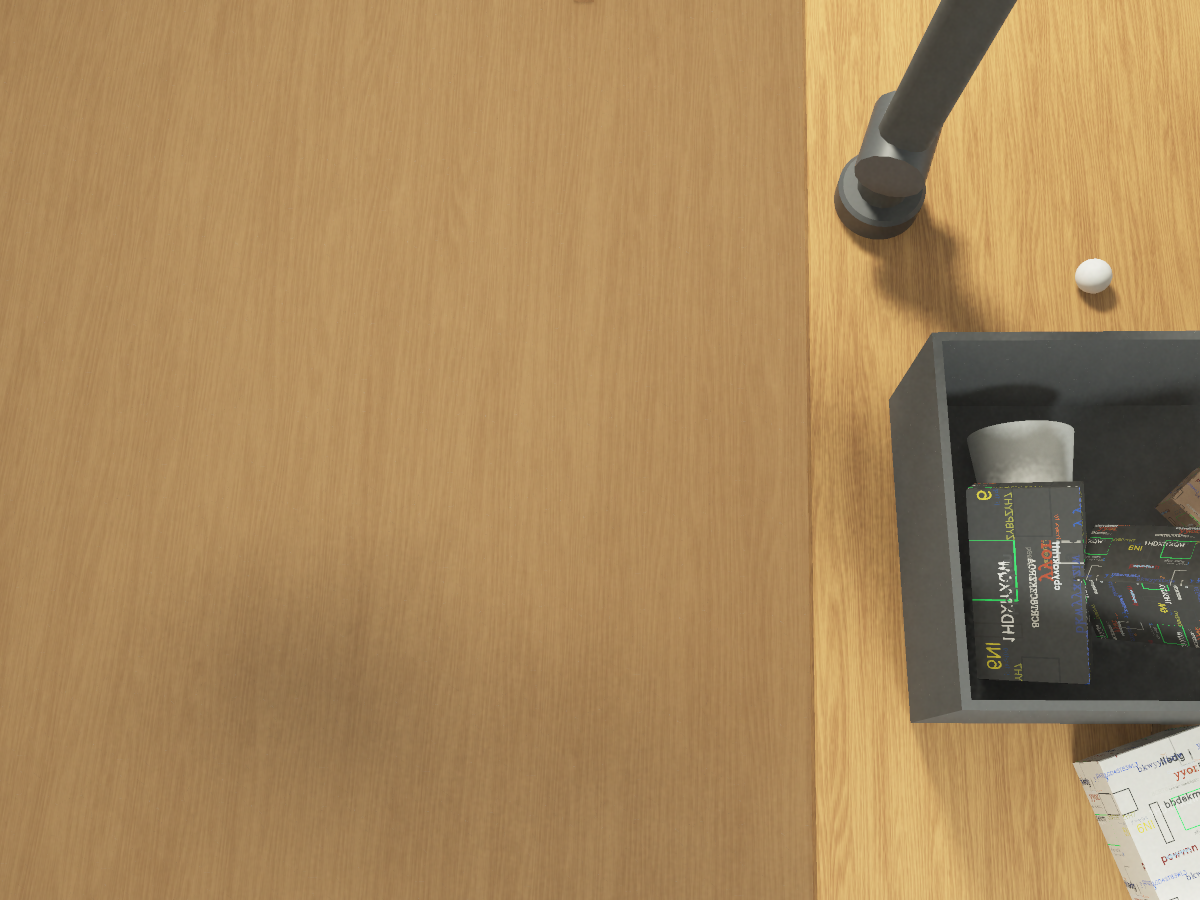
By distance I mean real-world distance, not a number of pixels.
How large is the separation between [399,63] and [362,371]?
615 mm

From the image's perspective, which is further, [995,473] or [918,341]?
[918,341]

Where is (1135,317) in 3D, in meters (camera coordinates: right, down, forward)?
(0.518, -0.128, 1.119)

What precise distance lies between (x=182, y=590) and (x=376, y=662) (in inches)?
13.70

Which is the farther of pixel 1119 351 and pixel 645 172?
pixel 645 172

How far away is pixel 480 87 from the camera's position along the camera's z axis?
2.15 metres

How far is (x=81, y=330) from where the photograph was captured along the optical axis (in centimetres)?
203.8

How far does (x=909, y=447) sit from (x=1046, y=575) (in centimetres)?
15.8

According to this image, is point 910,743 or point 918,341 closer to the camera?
point 910,743

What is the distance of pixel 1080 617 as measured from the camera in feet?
3.07

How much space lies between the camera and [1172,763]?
3.097 ft

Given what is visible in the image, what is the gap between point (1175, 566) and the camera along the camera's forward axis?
89.3 cm

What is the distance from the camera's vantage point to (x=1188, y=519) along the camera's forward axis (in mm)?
1029

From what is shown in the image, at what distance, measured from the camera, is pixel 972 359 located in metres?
0.98

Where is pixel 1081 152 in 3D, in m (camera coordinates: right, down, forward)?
(0.487, -0.301, 1.171)

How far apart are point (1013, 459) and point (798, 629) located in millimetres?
900

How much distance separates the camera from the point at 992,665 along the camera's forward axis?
0.97m
